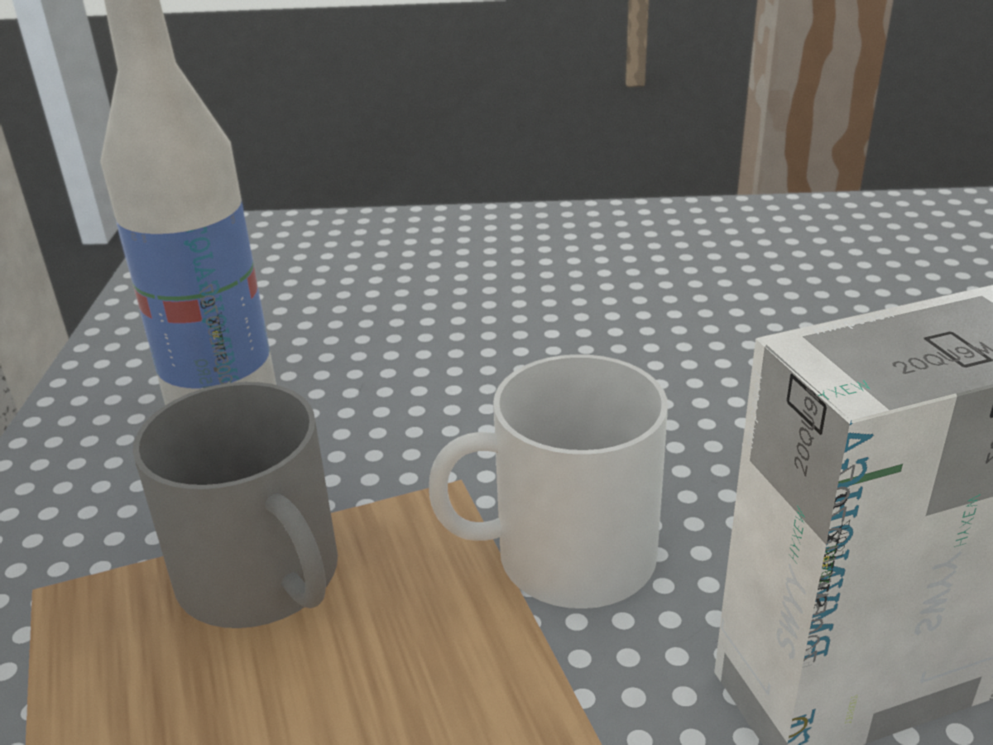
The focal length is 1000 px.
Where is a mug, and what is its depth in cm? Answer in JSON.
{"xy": [569, 497], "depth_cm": 48.7}
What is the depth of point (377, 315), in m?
0.798
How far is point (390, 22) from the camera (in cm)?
433.0
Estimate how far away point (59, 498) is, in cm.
62.0
